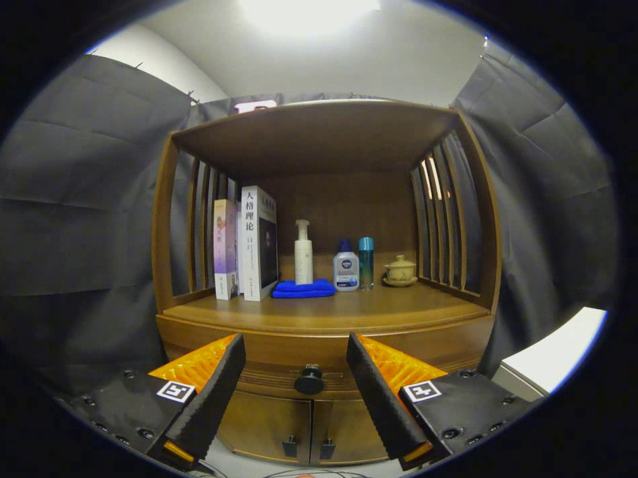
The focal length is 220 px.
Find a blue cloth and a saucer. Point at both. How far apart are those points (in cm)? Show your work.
Blue cloth: at (288, 290), depth ~ 45.9 cm
Saucer: at (413, 280), depth ~ 49.6 cm
Offset in the image plane ~ 31.0 cm
Depth offset = 49.6 - 45.9 = 3.7 cm
Total distance = sqrt(offset in the image plane**2 + depth offset**2) = sqrt(31.0**2 + 3.7**2) = 31.2 cm
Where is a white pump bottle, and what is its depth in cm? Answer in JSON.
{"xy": [303, 257], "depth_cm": 52.3}
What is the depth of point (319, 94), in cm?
119.1
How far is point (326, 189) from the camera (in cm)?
63.8
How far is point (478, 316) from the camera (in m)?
0.238
